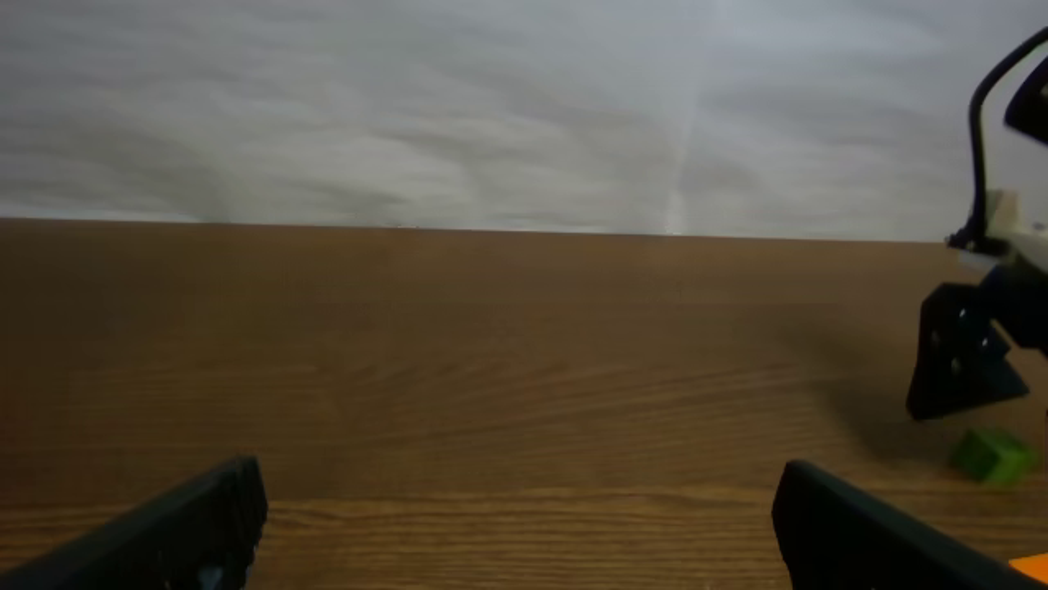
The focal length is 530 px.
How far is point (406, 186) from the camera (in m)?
0.614
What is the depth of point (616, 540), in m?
0.288
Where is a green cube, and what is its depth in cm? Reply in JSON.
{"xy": [994, 454], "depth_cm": 33.5}
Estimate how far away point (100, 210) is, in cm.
60.0
